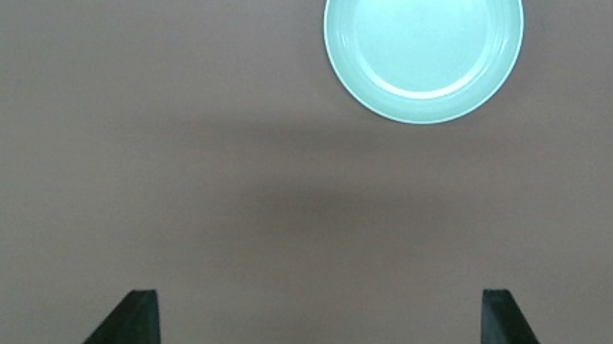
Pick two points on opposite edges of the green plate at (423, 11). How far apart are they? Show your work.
True span ≈ 19.7 cm
Edge pixels: (324, 23), (523, 23)
Span in pixels = 523 − 324 = 199 px
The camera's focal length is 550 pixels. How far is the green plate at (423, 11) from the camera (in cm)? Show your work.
Distance = focal length × true span / span in pixels = 550 × 19.7 / 199 = 54.4 cm
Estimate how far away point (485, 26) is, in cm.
55.8
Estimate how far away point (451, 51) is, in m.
0.564
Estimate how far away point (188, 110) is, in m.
0.581
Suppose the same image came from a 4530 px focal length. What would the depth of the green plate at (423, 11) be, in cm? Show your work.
Distance = focal length × true span / span in pixels = 4530 × 19.7 / 199 = 448.4 cm
